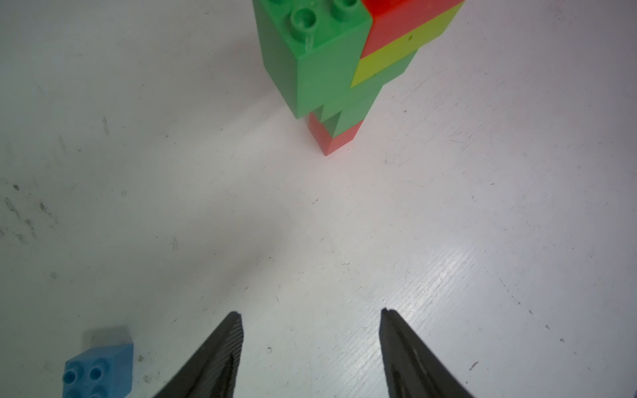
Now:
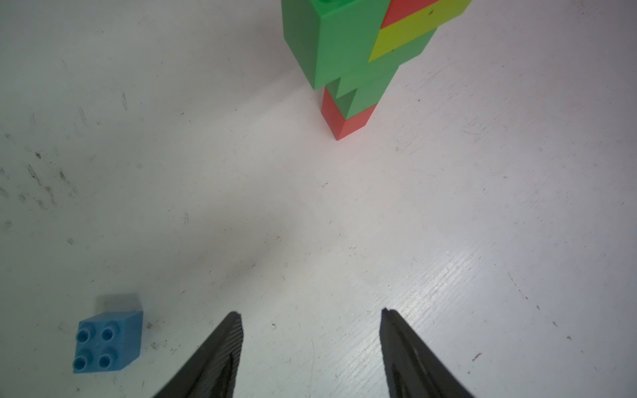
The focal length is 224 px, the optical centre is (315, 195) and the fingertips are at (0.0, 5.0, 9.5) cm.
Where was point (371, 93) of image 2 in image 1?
[356, 112]
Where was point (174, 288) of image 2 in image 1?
[165, 317]
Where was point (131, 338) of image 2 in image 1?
[122, 374]
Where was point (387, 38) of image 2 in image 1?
[367, 65]
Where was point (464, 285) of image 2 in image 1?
[458, 295]
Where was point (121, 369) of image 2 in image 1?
out of view
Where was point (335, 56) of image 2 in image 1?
[316, 88]
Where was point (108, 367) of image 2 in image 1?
out of view
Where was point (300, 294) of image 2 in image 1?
[295, 315]
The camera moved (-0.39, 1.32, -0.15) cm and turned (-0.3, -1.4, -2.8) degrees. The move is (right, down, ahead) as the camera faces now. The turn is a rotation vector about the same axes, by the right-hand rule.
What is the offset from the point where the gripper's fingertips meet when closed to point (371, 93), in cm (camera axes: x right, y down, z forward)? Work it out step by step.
Match in image 1: (356, 112)
Lens distortion: small
Corrected for the turn = (356, 112) rotated by (0.3, 1.4, 2.8) degrees = (366, 112)
Disparity in y = 112 - 93 = 19 px
Pixels from centre = 112 - 195 = -83 px
Depth = (focal length * move down - pixels from centre * move ahead) / disparity = (224 * 1.32 - (-83) * (-0.15)) / 19 = (295.68 - 12.45) / 19 = 283.23 / 19 = 14.9 cm
Right of the camera ~ 3.8 cm
Down from the camera ~ -6.4 cm
From the fingertips = (right, down, depth) - fingertips = (3.8, -6.4, 14.9) - (0.0, 5.0, 9.5) = (3.8, -11.4, 5.4) cm
Between the fingers? no
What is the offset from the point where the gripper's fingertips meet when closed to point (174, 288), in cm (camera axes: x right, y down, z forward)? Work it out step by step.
Match in image 1: (165, 317)
Lens distortion: small
Corrected for the turn = (165, 317) rotated by (0.3, 1.4, 2.8) degrees = (168, 306)
Disparity in y = 306 - 288 = 18 px
Pixels from centre = 306 - 195 = 111 px
Depth = (focal length * move down - pixels from centre * move ahead) / disparity = (224 * 1.32 - 111 * (-0.15)) / 18 = (295.68 - (-16.65)) / 18 = 312.33 / 18 = 17.4 cm
Right of the camera ~ -10.9 cm
Down from the camera ~ 6.7 cm
From the fingertips = (right, down, depth) - fingertips = (-10.9, 6.7, 17.4) - (0.0, 5.0, 9.5) = (-10.9, 1.7, 7.9) cm
Between the fingers? no
